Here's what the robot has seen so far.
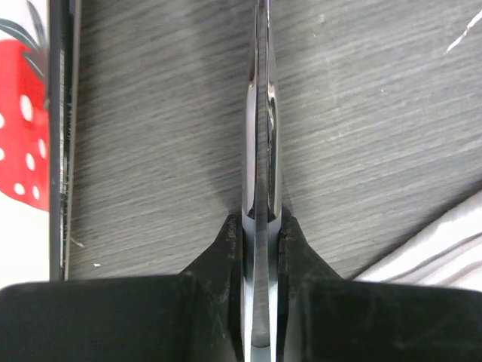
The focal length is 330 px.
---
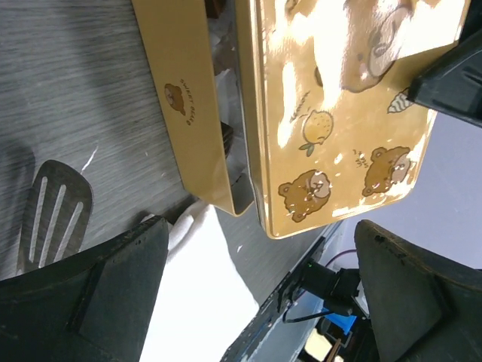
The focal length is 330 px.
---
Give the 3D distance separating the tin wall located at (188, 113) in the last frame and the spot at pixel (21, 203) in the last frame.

The distance from the tin wall located at (188, 113) in the last frame to the spot at pixel (21, 203) in the last frame is 3.8 inches.

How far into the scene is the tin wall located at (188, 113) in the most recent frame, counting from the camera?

Measured from the camera, the tin wall located at (188, 113) in the most recent frame is 7.9 inches away.

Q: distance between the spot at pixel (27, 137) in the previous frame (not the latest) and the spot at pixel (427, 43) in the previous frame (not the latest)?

The vector from the spot at pixel (27, 137) in the previous frame (not the latest) to the spot at pixel (427, 43) in the previous frame (not the latest) has a length of 5.8 inches.

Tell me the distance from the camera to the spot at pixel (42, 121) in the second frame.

Relative to the camera, the spot at pixel (42, 121) in the second frame sits at a depth of 6.3 inches.

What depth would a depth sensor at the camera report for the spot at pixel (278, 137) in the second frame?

The spot at pixel (278, 137) in the second frame sits 6.4 inches from the camera.

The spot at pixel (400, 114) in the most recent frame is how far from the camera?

The distance between the lens and the spot at pixel (400, 114) in the most recent frame is 7.1 inches.

